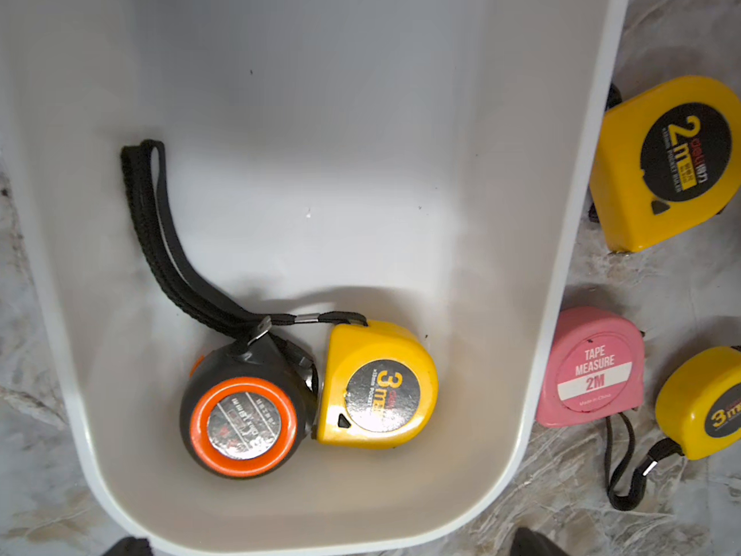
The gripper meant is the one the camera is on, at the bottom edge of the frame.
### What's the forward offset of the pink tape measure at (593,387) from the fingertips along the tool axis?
Around 4 in.

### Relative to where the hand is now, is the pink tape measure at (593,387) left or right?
Right.

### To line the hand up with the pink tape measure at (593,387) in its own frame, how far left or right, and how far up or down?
5 in to the right, 1 in down.

